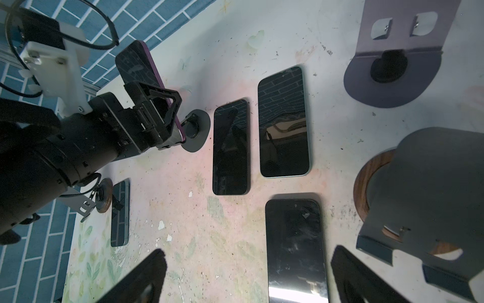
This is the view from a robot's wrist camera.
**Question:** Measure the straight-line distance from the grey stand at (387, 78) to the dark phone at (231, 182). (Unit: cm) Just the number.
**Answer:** 23.6

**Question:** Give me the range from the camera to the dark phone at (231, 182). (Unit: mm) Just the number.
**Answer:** 277

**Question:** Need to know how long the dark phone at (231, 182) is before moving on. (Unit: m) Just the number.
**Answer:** 0.149

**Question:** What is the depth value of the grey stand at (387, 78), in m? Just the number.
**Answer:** 0.193

